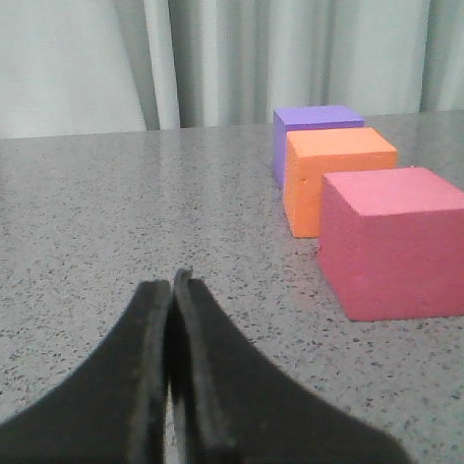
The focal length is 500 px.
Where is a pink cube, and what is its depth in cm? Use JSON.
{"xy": [400, 230], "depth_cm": 23.3}
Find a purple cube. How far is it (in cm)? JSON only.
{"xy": [307, 117], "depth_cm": 41.1}
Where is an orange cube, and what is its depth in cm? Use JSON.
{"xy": [316, 153], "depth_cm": 32.3}
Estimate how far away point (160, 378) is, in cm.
8.4
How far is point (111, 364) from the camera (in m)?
0.079
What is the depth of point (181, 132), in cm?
61.8
